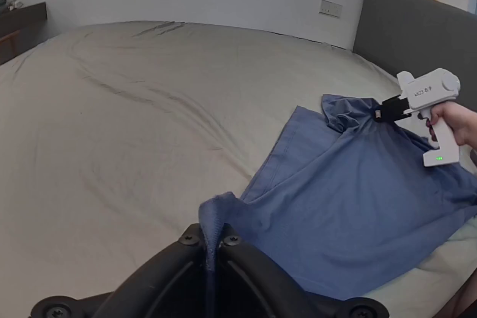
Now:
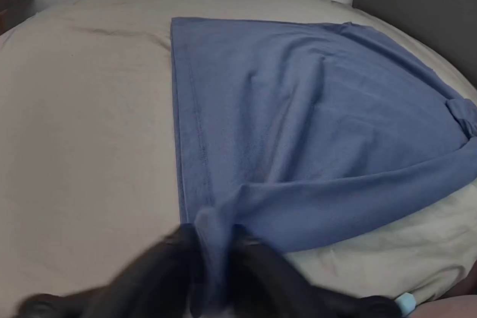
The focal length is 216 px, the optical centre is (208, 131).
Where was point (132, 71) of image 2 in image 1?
[133, 148]
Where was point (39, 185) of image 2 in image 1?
[59, 247]
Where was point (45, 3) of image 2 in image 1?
[58, 28]
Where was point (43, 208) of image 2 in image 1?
[64, 266]
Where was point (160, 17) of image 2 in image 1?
[163, 76]
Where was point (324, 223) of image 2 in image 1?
hidden
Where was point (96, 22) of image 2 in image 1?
[103, 72]
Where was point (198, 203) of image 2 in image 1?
hidden
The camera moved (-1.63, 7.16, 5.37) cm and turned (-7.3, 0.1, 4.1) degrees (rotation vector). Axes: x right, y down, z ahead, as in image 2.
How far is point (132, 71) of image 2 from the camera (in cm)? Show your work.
In image 1: (133, 148)
Lens distortion: too large to triangulate
Depth by eye ≈ 26.4 cm
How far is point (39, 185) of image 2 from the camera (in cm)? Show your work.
In image 1: (59, 247)
Lens distortion: too large to triangulate
Depth by eye ≈ 14.0 cm
